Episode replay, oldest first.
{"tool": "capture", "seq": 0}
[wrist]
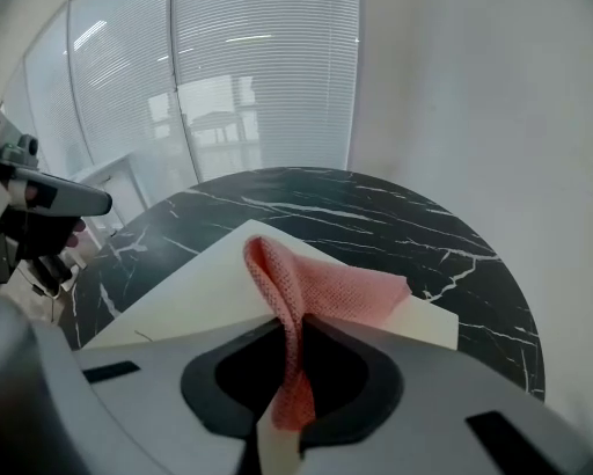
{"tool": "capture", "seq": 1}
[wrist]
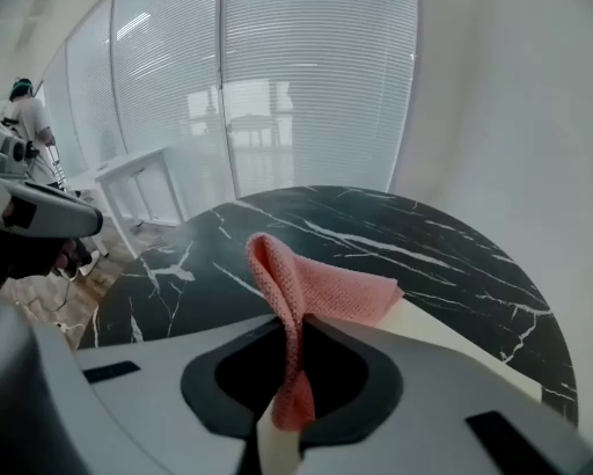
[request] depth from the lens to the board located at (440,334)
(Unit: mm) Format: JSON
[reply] {"value_mm": 111}
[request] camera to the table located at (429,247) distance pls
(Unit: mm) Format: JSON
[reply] {"value_mm": 283}
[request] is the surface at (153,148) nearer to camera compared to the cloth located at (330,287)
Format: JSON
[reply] {"value": false}
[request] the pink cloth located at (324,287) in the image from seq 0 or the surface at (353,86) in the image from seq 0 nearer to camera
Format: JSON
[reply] {"value": "pink cloth located at (324,287) in the image from seq 0"}
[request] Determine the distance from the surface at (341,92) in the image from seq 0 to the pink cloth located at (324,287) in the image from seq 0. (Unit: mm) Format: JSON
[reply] {"value_mm": 1129}
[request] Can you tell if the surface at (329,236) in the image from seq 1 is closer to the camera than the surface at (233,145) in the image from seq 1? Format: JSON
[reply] {"value": true}
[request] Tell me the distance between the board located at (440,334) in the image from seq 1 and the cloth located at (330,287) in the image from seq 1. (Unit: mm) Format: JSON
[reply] {"value_mm": 107}
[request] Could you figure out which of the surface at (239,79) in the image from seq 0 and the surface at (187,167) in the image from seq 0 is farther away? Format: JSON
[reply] {"value": "surface at (187,167) in the image from seq 0"}
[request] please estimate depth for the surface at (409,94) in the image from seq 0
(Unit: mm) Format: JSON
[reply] {"value_mm": 684}
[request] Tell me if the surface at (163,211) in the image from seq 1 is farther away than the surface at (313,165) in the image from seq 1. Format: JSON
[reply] {"value": true}
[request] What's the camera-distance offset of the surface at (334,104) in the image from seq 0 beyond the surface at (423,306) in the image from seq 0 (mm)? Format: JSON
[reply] {"value_mm": 729}
